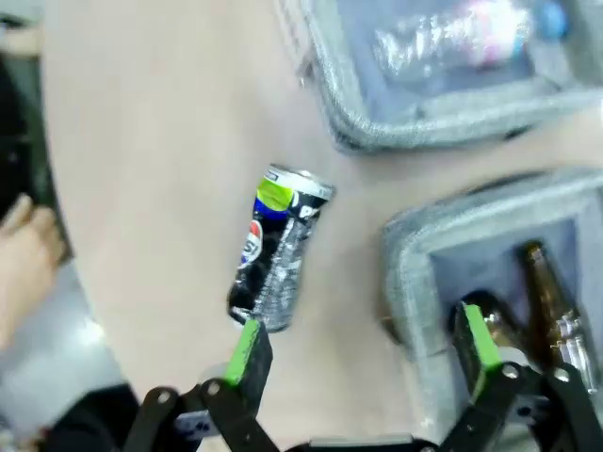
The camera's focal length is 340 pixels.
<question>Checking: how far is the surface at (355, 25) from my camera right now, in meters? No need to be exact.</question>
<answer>about 0.25 meters</answer>
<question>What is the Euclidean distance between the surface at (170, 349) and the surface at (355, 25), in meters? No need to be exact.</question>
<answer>about 0.38 meters</answer>
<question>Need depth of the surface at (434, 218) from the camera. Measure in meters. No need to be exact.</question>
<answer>about 0.21 meters</answer>
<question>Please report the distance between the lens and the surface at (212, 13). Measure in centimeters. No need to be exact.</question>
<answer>about 27 centimeters</answer>
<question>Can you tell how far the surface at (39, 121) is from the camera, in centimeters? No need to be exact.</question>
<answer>about 33 centimeters</answer>
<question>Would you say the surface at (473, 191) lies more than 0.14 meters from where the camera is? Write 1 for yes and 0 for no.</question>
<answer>1</answer>
